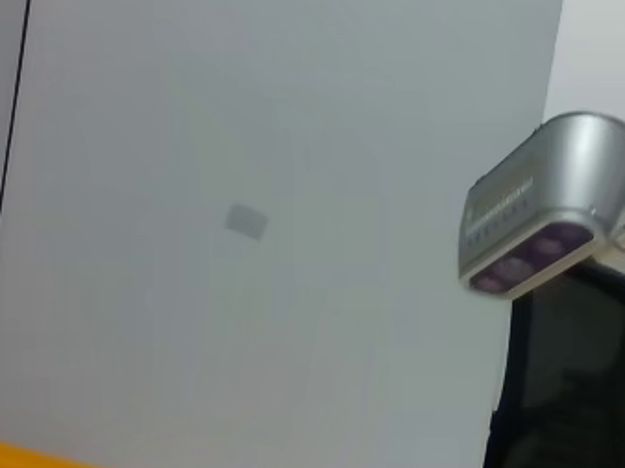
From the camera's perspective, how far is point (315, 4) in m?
0.833

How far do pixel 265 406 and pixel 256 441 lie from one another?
0.028 m

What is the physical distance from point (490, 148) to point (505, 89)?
1.69 inches

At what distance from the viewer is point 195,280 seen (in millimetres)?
853

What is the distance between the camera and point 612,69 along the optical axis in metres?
2.401

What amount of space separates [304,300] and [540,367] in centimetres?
138.1

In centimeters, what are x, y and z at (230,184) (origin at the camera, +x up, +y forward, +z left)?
(3.8, 84.7, 6.2)

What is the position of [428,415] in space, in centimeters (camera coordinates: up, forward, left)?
(-13.4, 83.0, -8.5)

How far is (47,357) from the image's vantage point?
869 mm

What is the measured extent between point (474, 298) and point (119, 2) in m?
0.346

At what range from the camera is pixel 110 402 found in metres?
0.864

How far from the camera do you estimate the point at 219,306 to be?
0.851 meters

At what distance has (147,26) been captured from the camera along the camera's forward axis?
85.1 cm

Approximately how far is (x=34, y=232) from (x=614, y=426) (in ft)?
4.898

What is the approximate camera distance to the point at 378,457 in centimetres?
83.7

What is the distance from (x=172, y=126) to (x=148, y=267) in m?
0.109

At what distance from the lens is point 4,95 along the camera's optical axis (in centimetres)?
84.5

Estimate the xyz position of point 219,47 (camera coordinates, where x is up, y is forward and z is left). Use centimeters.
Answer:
(14.0, 84.4, 7.0)
